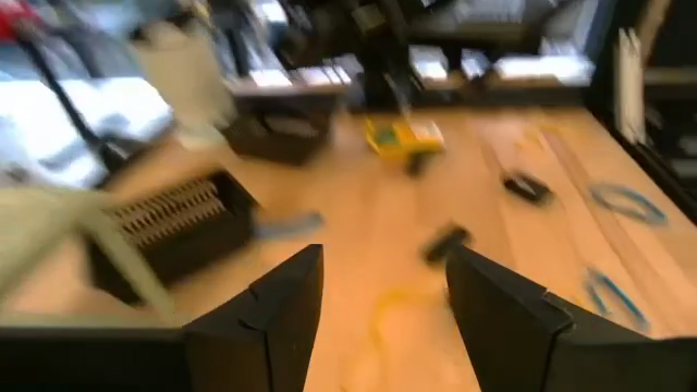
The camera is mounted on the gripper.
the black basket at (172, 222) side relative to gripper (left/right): Left
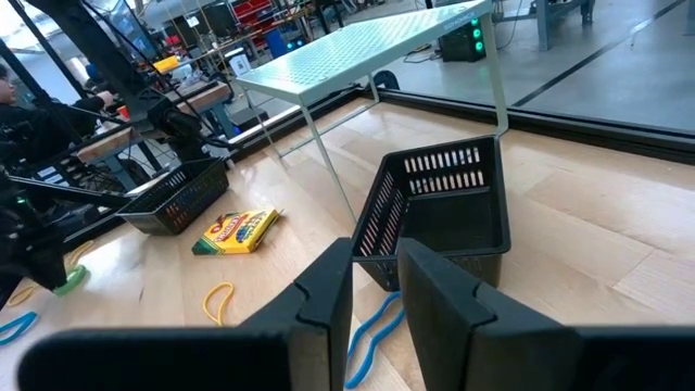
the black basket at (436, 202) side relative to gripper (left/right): Right
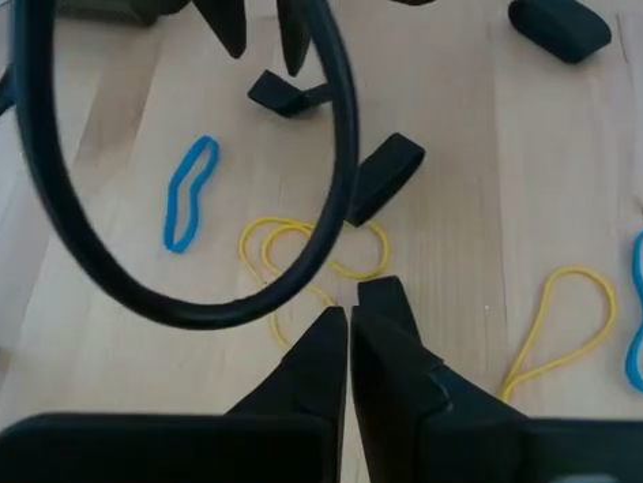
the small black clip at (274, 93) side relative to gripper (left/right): Left
